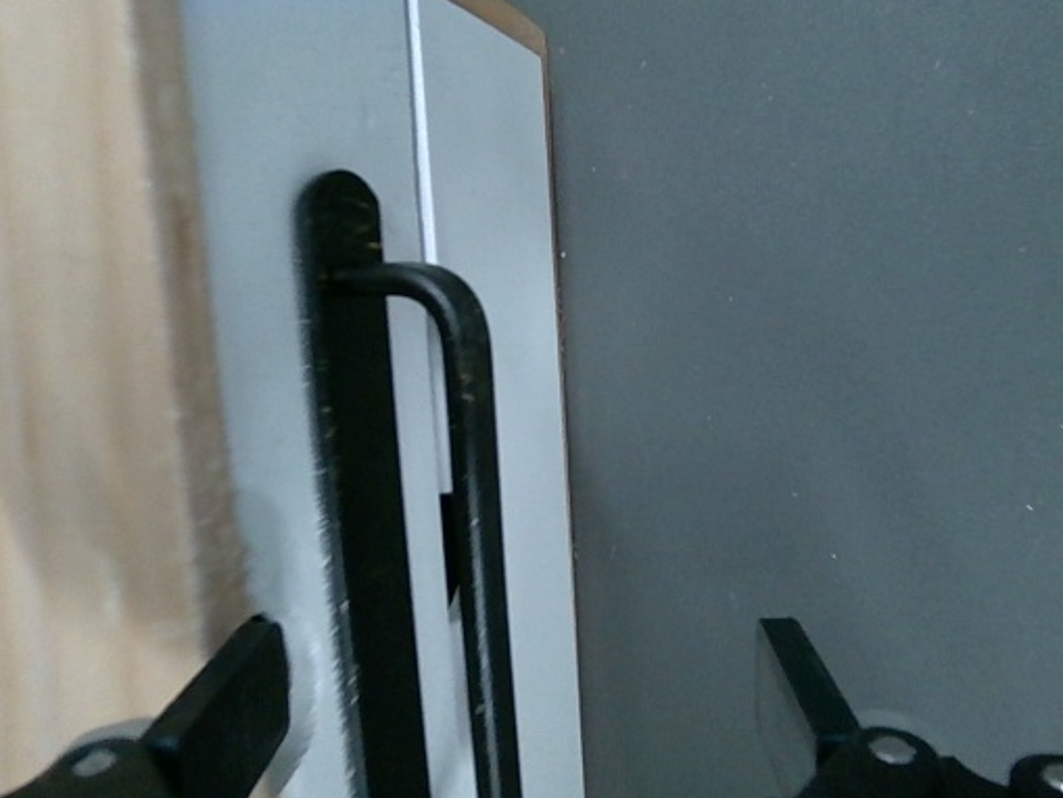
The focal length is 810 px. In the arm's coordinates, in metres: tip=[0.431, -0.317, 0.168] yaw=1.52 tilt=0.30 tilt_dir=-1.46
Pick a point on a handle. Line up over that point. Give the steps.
Handle: pixel (343, 228)
Going straight down, the gripper lands at: (678, 459)
Offset right in the picture ≈ -0.048 m
Offset up in the picture ≈ 0.092 m
Picture right, in the arm's axes = (cos(yaw), sin(yaw)) = (cos(1.52), sin(1.52)) = (0.051, 0.999)
Picture up, in the arm's axes = (-sin(yaw), cos(yaw)) = (-0.999, 0.051)
Move = offset right * picture right + offset up * picture up = -0.048 * (0.051, 0.999) + 0.092 * (-0.999, 0.051) = (-0.094, -0.043) m
New position = tip + move = (0.431, -0.317) + (-0.094, -0.043) = (0.337, -0.360) m
Distance to move = sqrt((-0.094)^2 + (-0.043)^2) = 0.103 m
Lined up before the move (within 0.02 m)? 0.103 >= 0.02, so no
